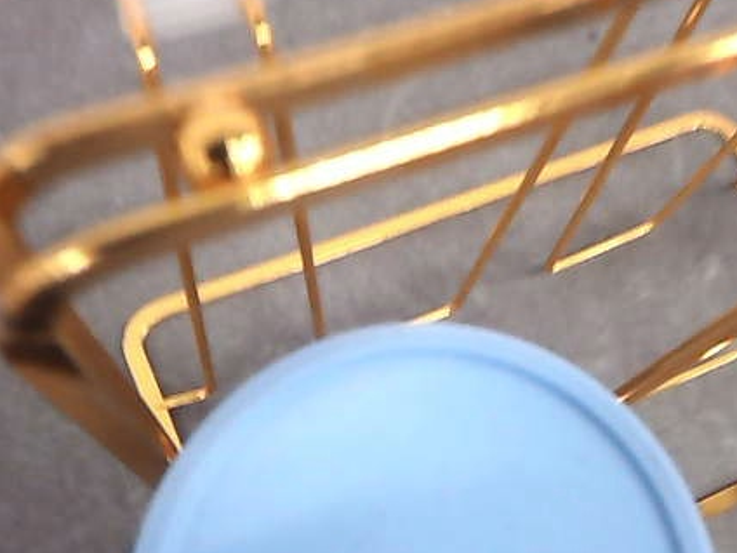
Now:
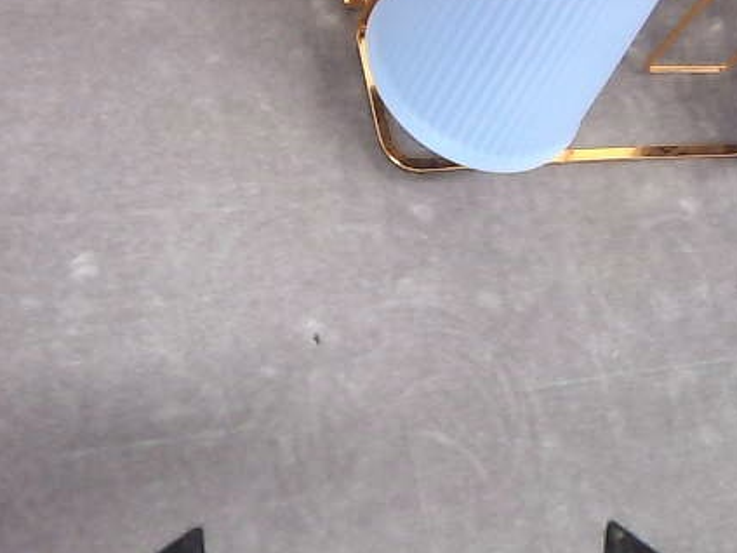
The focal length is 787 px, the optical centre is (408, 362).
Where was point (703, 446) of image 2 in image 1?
out of view
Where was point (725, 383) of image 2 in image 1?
out of view
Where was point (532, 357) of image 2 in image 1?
out of view
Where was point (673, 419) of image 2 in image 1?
out of view
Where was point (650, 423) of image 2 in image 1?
out of view
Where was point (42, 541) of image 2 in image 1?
out of view
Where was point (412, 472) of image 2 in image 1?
out of view
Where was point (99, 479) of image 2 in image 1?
out of view
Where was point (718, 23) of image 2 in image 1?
[716, 259]
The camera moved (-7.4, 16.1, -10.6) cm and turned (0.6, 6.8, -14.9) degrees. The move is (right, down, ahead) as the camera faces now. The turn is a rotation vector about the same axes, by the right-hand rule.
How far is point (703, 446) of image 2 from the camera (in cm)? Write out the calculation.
In image 1: out of view, so can't triangulate
Depth ≈ 32.1 cm
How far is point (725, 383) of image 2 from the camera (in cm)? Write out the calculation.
In image 1: out of view, so can't triangulate
Depth ≈ 33.4 cm
